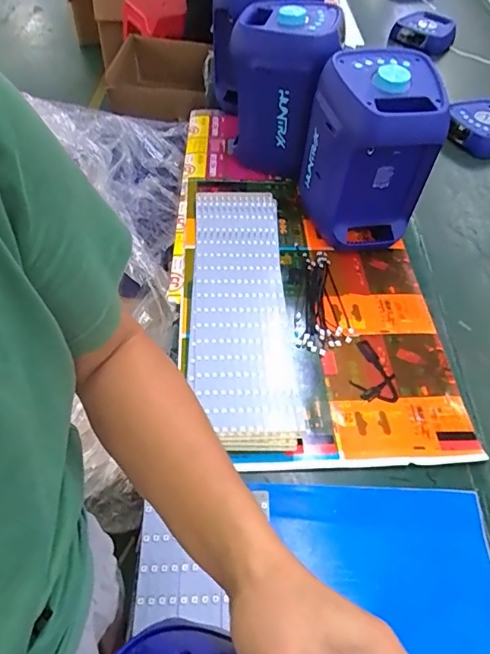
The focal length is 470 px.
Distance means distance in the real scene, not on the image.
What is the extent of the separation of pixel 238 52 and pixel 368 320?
1.491 ft

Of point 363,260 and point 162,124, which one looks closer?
point 363,260

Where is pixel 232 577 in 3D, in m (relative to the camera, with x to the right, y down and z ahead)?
(-0.007, 0.138, 0.261)

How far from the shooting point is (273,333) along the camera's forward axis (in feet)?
2.145

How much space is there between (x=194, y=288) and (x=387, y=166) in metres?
0.316

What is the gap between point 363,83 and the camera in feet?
2.009

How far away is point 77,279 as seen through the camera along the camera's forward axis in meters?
0.296

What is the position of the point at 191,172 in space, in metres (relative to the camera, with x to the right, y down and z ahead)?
(-0.097, -0.280, 0.854)

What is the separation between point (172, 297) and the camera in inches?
27.15

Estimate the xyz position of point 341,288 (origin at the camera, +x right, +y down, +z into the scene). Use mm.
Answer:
(145, -58, 711)

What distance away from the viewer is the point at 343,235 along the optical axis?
744 millimetres

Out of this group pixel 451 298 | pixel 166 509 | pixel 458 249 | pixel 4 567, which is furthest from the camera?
pixel 458 249

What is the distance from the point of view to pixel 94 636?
0.424m

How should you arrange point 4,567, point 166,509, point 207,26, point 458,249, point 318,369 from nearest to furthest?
point 4,567 → point 166,509 → point 318,369 → point 458,249 → point 207,26

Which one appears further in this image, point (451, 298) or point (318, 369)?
point (451, 298)

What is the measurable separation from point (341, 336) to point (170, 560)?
0.356m

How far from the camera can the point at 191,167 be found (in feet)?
2.814

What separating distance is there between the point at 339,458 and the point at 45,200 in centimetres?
42.9

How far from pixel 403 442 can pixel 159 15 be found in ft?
5.367

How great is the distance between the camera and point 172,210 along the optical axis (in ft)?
3.855

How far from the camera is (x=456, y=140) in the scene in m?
0.948

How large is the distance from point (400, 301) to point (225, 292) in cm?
26.2
